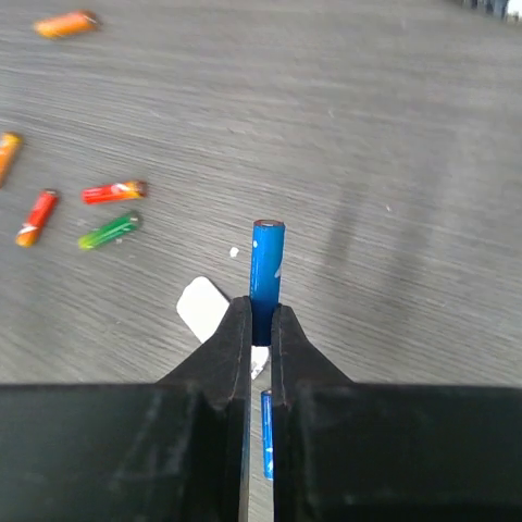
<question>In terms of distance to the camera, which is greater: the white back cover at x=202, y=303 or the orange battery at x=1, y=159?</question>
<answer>The orange battery</answer>
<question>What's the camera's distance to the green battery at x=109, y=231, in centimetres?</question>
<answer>24.8 centimetres</answer>
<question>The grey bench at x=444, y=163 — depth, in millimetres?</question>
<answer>180 millimetres</answer>
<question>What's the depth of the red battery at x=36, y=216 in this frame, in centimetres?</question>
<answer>27.7 centimetres</answer>
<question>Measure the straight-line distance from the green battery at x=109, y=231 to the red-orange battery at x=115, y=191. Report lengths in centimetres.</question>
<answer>2.3 centimetres</answer>
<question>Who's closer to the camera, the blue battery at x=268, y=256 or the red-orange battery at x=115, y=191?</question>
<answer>The blue battery</answer>
